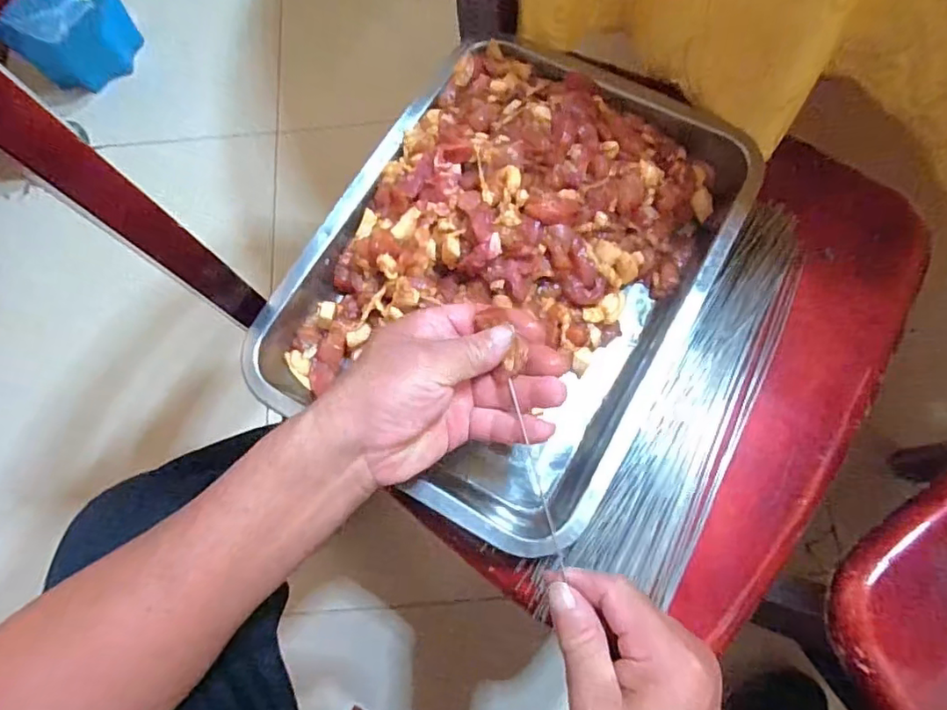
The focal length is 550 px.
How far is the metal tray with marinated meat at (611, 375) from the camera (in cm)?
40.1
